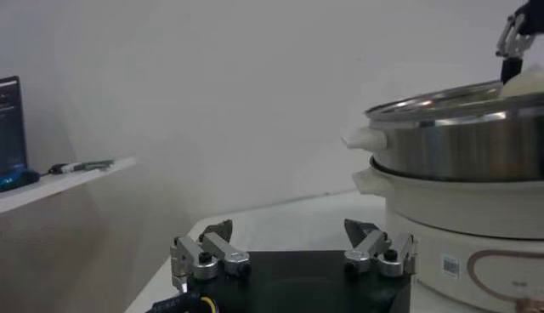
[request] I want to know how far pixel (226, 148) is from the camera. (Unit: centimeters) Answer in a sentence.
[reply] Along the camera's viewing axis, pixel (226, 148) is 74.2 cm out.
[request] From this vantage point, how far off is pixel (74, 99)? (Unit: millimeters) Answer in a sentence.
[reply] From where the picture was taken, pixel (74, 99) is about 749 mm away.
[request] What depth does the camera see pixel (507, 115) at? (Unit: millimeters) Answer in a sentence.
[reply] From the viewpoint of this photo, pixel (507, 115) is 229 mm away.
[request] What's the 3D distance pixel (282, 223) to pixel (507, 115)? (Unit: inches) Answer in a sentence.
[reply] The 3D distance between pixel (282, 223) and pixel (507, 115) comes to 18.4 in.
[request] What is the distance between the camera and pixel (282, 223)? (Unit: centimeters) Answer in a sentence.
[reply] The estimated depth of pixel (282, 223) from the camera is 62.3 cm.
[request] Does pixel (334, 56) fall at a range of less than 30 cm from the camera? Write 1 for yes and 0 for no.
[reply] 0
